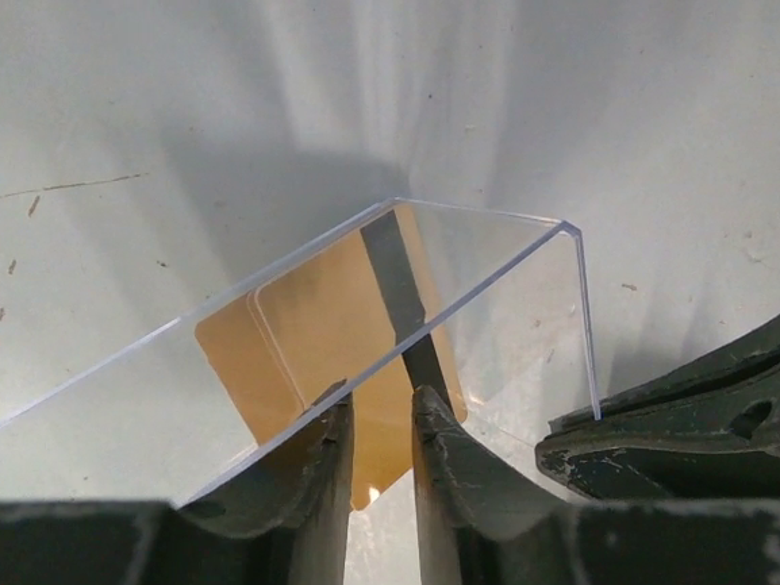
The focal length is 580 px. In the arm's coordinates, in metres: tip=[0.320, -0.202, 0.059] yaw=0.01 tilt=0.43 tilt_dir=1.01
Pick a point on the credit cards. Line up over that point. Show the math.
Credit cards: at (317, 338)
Where the gripper would land: (346, 315)
Gap right in the picture: about -0.010 m
Gap up in the picture: about -0.007 m
Picture right, in the arm's axes = (cos(yaw), sin(yaw)) = (cos(0.01), sin(0.01)) = (1.000, 0.010)
Picture up, in the arm's axes = (-sin(yaw), cos(yaw)) = (-0.010, 1.000)
Move = gap right * picture right + gap up * picture up = -0.010 * (1.000, 0.010) + (-0.007) * (-0.010, 1.000) = (-0.010, -0.007) m
Target = tip + move = (0.320, -0.202) + (-0.010, -0.007) = (0.310, -0.209) m
Distance to move = sqrt((-0.010)^2 + (-0.007)^2) = 0.012 m
Lined up before the move (within 0.02 m)? 0.012 < 0.02, so yes
